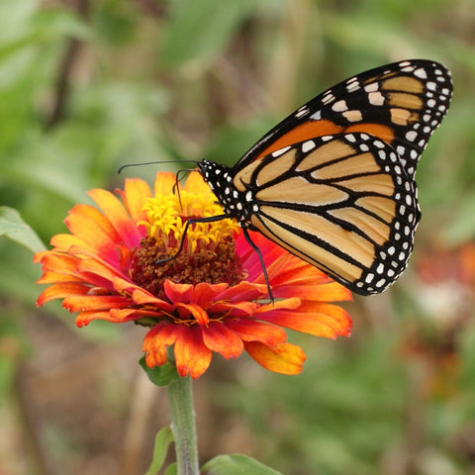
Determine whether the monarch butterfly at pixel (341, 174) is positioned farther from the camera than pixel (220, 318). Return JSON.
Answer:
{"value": true}
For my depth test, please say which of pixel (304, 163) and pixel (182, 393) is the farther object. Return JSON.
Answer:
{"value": "pixel (304, 163)"}
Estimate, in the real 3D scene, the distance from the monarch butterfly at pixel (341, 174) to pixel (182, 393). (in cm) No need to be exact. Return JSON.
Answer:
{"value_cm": 7}
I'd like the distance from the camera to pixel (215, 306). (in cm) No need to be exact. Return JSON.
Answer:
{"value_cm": 19}
